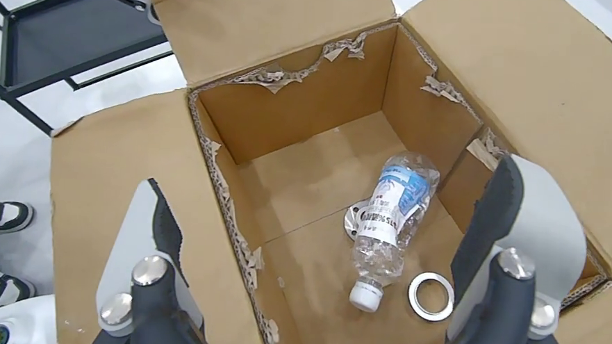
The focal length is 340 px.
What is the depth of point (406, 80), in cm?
39.2
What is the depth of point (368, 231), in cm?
34.3
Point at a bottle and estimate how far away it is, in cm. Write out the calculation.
Pixel: (392, 215)
Endpoints: (354, 305), (418, 153)
Size in pixels = sqrt((418 - 354)**2 + (305 - 153)**2) = 165 px
True size ~ 18.1 cm
Depth = focal length * true size / size in pixels = 340 * 18.1 / 165 = 37.3 cm
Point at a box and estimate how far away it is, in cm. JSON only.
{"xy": [306, 75], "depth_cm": 36.7}
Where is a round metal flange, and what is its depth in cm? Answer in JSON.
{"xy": [420, 279], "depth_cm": 37.5}
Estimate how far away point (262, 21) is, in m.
0.33
